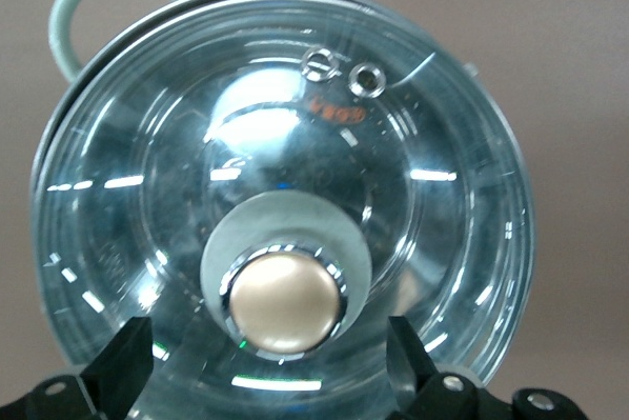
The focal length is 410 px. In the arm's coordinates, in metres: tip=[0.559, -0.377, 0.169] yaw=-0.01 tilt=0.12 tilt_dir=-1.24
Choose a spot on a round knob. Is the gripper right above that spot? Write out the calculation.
Round knob: at (284, 296)
Going straight down, the gripper lands at: (270, 326)
Offset right in the image ≈ 0.006 m
Offset up in the image ≈ 0.024 m
Image right, in the arm's axes = (cos(yaw), sin(yaw)) = (cos(-0.01), sin(-0.01)) = (1.000, -0.010)
Image up, in the arm's axes = (-sin(yaw), cos(yaw)) = (0.010, 1.000)
Move = offset right * image right + offset up * image up = 0.006 * (1.000, -0.010) + 0.024 * (0.010, 1.000) = (0.006, 0.024) m
Target = tip + move = (0.559, -0.377) + (0.006, 0.024) = (0.565, -0.353) m
Length of the move = sqrt(0.006^2 + 0.024^2) = 0.025 m
Lined up (within 0.02 m)? 0.025 >= 0.02, so no
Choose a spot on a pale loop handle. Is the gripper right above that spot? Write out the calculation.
Pale loop handle: at (62, 15)
Going straight down, the gripper lands at: (270, 326)
Offset right in the image ≈ -0.096 m
Offset up in the image ≈ 0.130 m
Image right, in the arm's axes = (cos(yaw), sin(yaw)) = (cos(-0.01), sin(-0.01)) = (1.000, -0.010)
Image up, in the arm's axes = (-sin(yaw), cos(yaw)) = (0.010, 1.000)
Move = offset right * image right + offset up * image up = -0.096 * (1.000, -0.010) + 0.130 * (0.010, 1.000) = (-0.095, 0.131) m
Target = tip + move = (0.559, -0.377) + (-0.095, 0.131) = (0.464, -0.246) m
Length of the move = sqrt((-0.095)^2 + 0.131^2) = 0.162 m
Lined up (within 0.02 m)? 0.162 >= 0.02, so no
